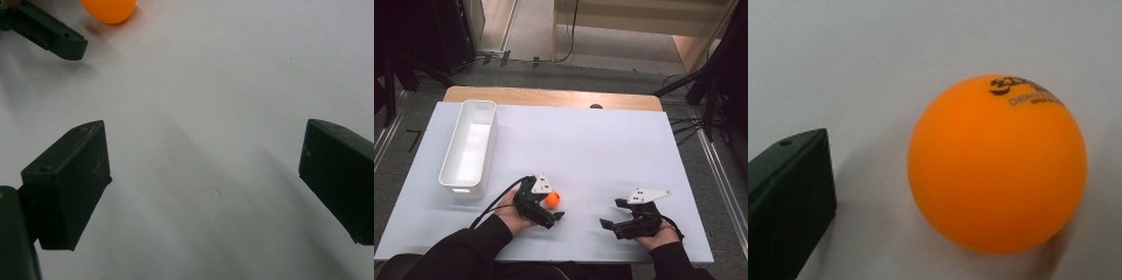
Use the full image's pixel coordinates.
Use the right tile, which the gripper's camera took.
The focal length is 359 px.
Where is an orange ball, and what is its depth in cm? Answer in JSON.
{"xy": [997, 165], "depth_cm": 6.6}
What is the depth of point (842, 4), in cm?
12.9
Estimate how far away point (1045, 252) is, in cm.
9.4
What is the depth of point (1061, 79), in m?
0.119
